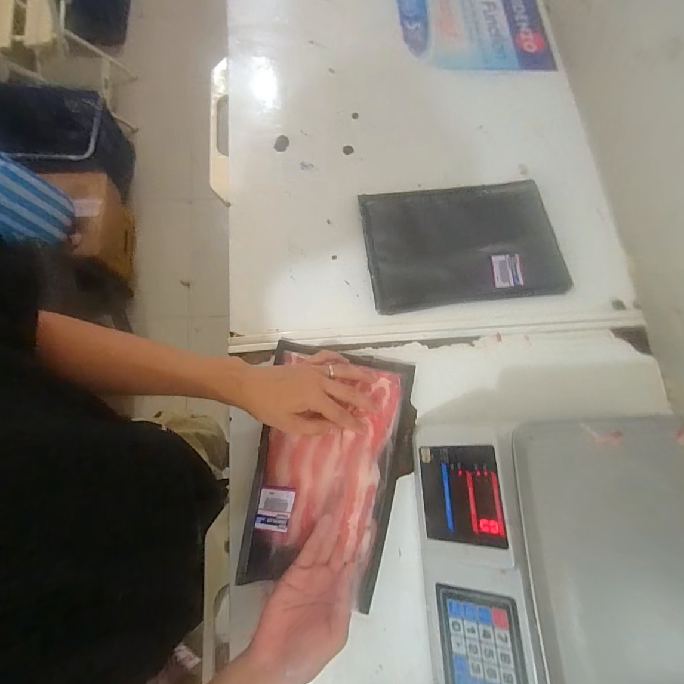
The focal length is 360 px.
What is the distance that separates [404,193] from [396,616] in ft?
2.009

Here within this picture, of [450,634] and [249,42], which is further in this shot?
[249,42]

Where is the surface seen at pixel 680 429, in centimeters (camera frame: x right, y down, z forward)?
(38.7, 10.0, 41.7)

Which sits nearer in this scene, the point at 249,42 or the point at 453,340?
the point at 453,340

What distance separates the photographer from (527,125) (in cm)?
64.3

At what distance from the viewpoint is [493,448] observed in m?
0.430

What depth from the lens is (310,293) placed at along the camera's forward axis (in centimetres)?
56.8

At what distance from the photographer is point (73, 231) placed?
1379 mm

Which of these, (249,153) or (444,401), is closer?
(444,401)

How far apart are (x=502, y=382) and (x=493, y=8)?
0.762m

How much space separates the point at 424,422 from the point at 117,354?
39.3 centimetres

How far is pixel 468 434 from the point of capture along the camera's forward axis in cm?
45.5

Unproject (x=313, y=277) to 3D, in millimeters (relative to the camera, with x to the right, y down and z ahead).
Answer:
(-46, -102, 574)

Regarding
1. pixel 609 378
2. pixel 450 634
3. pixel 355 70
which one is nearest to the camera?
pixel 450 634

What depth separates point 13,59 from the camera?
1419mm

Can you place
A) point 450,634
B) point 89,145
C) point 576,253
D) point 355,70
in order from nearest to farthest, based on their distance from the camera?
point 450,634 → point 576,253 → point 355,70 → point 89,145

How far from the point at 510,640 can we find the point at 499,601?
36 millimetres

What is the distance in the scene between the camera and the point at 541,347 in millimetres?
555

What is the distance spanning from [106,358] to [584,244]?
71.6 cm

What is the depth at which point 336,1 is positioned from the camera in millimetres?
715

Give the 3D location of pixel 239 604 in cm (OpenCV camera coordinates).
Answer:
(-16.9, 43.4, 60.3)

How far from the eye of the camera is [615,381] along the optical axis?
53.9 cm

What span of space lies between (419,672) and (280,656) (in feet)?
0.606
